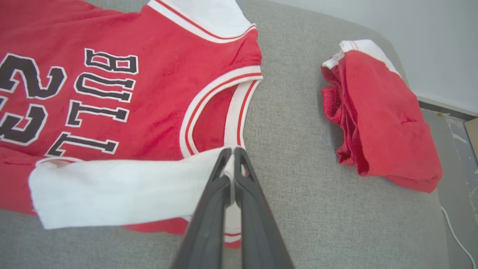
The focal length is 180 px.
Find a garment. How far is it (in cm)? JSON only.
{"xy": [371, 103], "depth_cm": 20.2}
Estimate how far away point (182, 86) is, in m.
0.211
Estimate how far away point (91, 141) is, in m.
0.177
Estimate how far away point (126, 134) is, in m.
0.183
